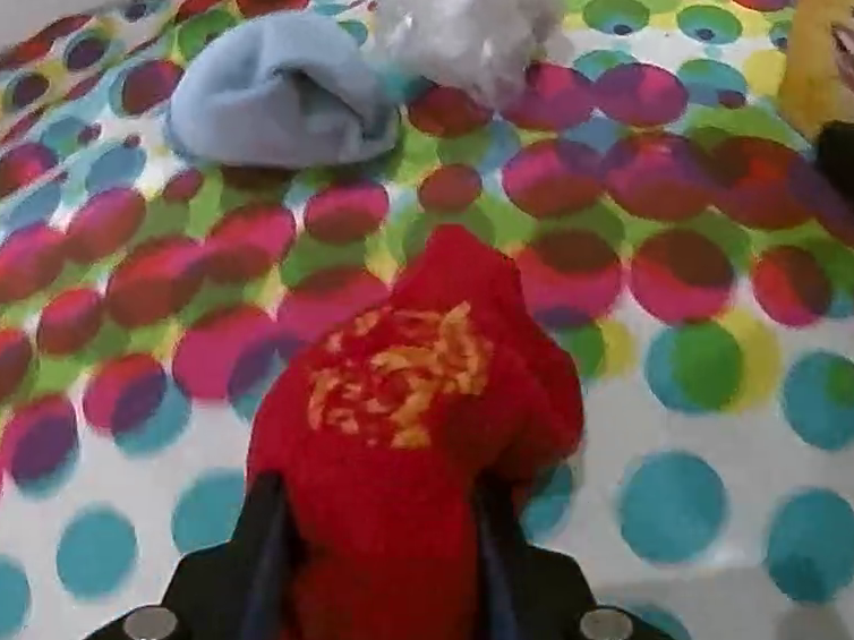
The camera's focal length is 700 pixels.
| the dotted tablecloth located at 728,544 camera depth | 12.4 centimetres. |
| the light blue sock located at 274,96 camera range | 16.8 centimetres. |
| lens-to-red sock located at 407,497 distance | 9.6 centimetres. |
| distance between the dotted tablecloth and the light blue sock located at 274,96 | 14.8 centimetres. |
